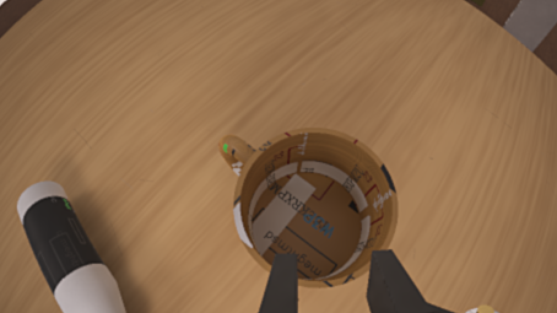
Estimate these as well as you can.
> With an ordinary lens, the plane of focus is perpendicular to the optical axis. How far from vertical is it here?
66 degrees
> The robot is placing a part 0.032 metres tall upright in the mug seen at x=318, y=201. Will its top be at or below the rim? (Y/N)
Y
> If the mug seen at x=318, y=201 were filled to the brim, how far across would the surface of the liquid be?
0.069 metres
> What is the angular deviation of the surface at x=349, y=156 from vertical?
0 degrees
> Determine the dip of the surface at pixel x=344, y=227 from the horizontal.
0 degrees
